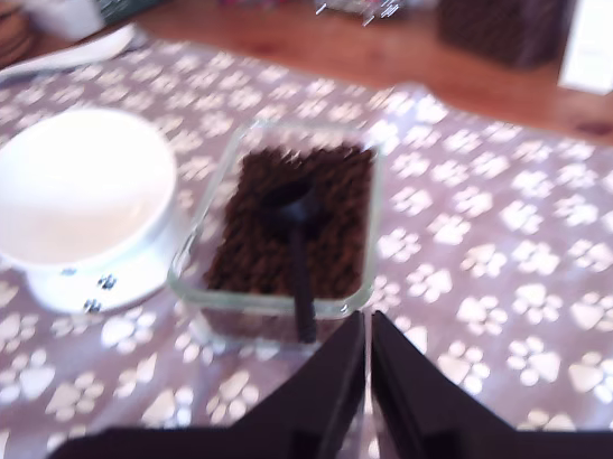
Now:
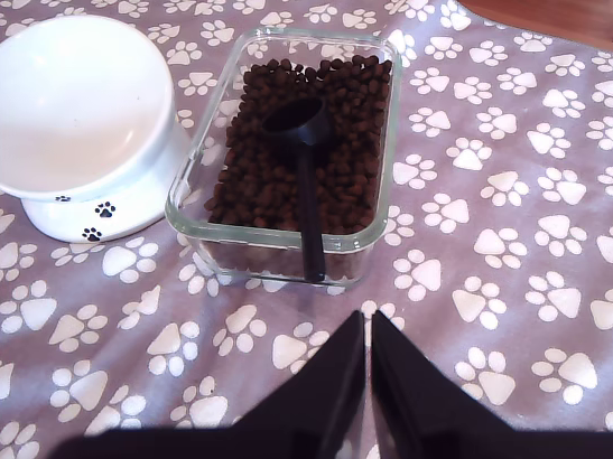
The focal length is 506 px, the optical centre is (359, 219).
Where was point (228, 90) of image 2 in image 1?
[227, 173]
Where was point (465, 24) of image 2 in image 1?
[442, 115]
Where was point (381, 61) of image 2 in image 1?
[366, 147]
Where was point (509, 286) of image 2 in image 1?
[491, 350]
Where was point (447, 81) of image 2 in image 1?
[427, 164]
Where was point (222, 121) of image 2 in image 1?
[220, 200]
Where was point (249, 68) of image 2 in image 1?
[246, 154]
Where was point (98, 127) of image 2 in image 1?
[104, 206]
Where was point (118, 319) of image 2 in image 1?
[114, 387]
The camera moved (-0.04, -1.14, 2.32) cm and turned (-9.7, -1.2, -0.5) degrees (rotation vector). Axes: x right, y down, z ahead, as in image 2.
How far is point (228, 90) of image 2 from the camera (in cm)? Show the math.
In image 1: (227, 173)
Lens distortion: small
Without the rotation = (227, 173) rotated by (9.7, 1.2, 0.5) degrees = (235, 84)
Shift in x = 235 - 228 = 7 px, too small to triangulate
Depth by eye ≈ 33.5 cm
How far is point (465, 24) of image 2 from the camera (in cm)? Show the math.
In image 1: (442, 115)
Lens distortion: small
Without the rotation = (442, 115) rotated by (9.7, 1.2, 0.5) degrees = (459, 22)
Shift in x = 459 - 465 = -6 px, too small to triangulate
Depth by eye ≈ 47.4 cm
